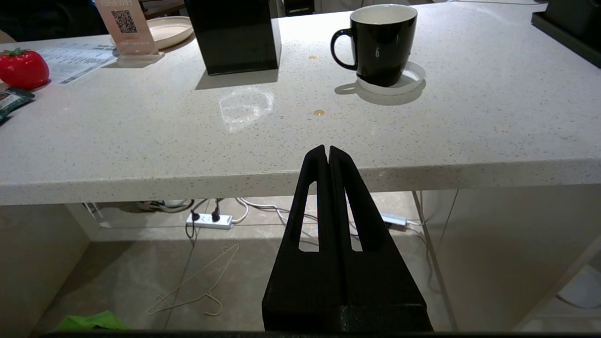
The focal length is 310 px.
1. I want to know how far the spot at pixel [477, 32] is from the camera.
Roughly 55.2 centimeters.
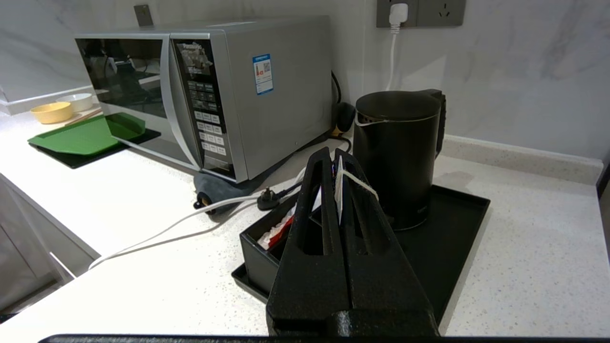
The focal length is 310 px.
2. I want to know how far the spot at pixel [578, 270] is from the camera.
Roughly 39.2 centimeters.
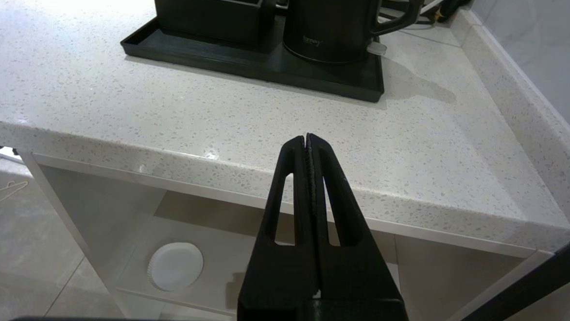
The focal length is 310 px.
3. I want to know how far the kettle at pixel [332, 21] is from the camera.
Roughly 41.5 centimeters.
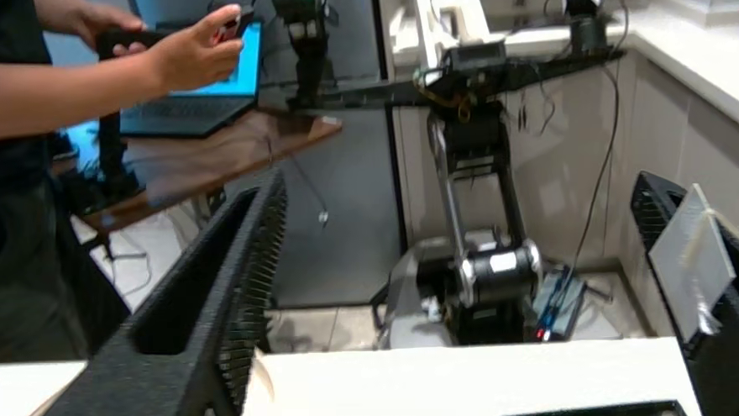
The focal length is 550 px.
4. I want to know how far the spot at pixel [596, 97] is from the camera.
Roughly 154.0 centimeters.
